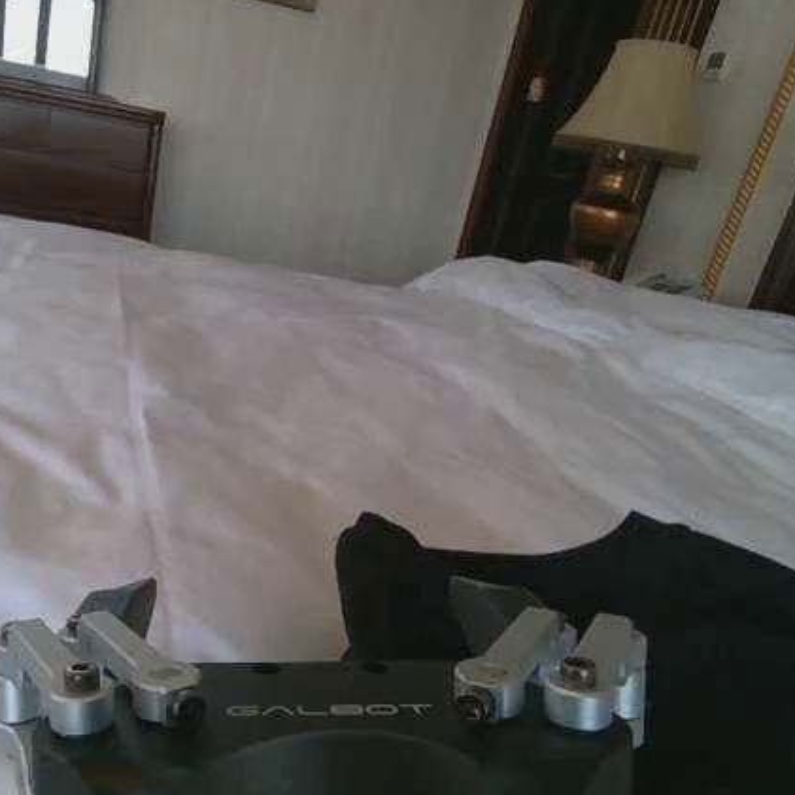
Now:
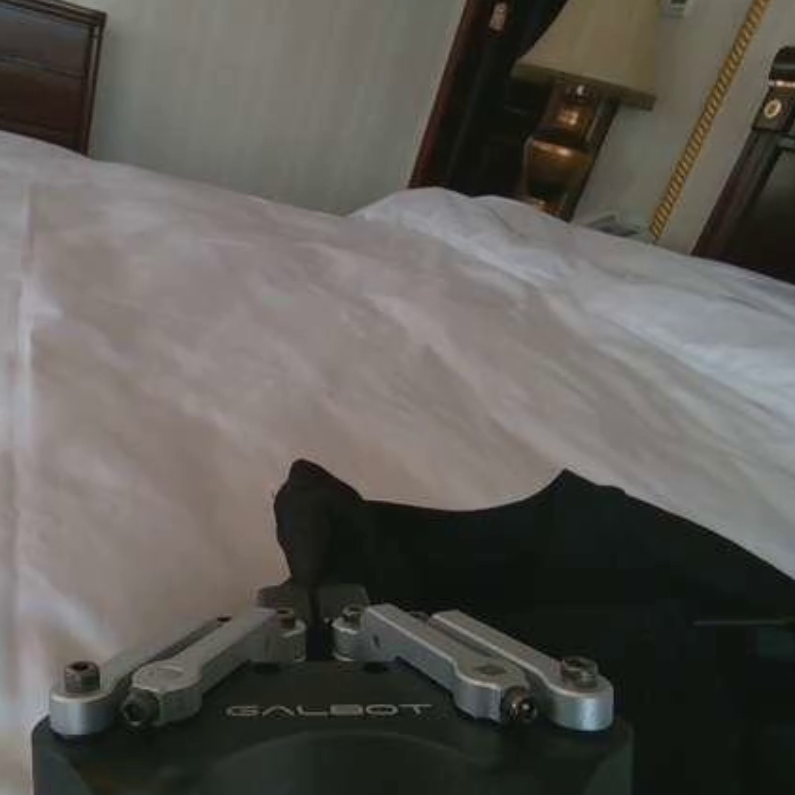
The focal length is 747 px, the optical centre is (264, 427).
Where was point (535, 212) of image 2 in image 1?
[585, 274]
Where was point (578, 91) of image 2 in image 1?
[620, 156]
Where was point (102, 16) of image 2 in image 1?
[161, 114]
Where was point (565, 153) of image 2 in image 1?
[611, 215]
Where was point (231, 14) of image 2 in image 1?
[279, 104]
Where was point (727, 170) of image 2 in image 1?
[778, 223]
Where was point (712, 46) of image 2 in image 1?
[751, 106]
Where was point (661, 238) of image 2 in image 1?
[716, 293]
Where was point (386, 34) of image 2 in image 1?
[427, 113]
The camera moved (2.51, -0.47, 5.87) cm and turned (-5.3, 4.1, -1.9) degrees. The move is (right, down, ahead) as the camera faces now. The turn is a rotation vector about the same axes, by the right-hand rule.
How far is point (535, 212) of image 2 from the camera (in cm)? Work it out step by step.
In image 1: (585, 274)
Lens distortion: small
With the camera's turn undone = (585, 274) rotated by (5.3, -4.1, 1.9) degrees = (536, 216)
Disparity in y = 216 - 212 = 4 px, too small to triangulate
Estimated depth: about 162.9 cm
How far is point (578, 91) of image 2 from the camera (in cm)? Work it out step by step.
In image 1: (620, 156)
Lens distortion: small
With the camera's turn undone = (620, 156) rotated by (5.3, -4.1, 1.9) degrees = (578, 96)
Disparity in y = 96 - 91 = 5 px, too small to triangulate
Estimated depth: about 223.8 cm
